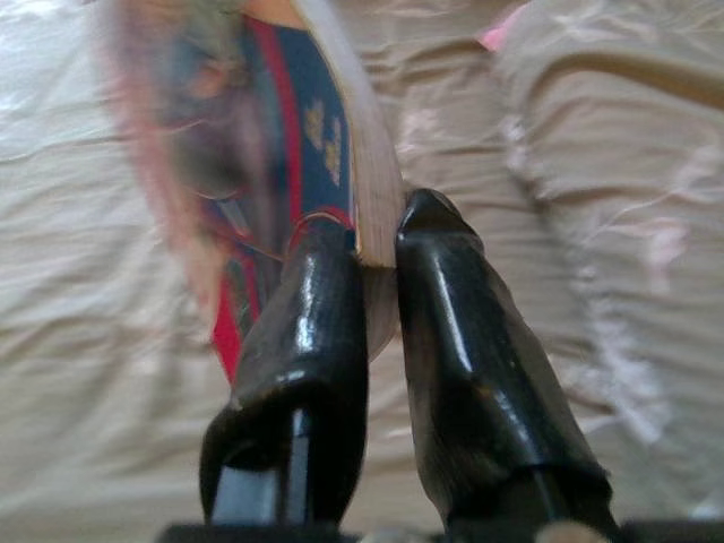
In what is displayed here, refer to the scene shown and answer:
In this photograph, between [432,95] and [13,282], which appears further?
[432,95]

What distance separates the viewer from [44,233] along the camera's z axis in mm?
448

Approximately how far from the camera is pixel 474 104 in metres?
0.52

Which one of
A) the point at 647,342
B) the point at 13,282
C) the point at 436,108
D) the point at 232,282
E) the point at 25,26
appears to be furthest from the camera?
the point at 25,26

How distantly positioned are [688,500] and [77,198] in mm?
571

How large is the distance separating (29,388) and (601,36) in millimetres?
570

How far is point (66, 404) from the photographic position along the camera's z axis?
353mm

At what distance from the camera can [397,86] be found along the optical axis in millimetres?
549

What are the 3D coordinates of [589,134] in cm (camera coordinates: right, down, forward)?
(19.4, -11.1, 37.1)

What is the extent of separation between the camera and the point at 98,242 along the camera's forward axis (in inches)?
17.31

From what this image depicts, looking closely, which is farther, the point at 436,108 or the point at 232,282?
the point at 436,108

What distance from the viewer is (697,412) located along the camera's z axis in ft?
0.84

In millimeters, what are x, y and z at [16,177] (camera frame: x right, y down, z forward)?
(-376, -99, 493)

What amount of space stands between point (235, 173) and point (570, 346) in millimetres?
298

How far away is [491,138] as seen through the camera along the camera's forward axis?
0.49 metres

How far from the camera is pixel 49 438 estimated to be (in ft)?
1.11

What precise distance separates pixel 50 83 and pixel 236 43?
597 millimetres

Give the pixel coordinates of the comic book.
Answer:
[296,147]
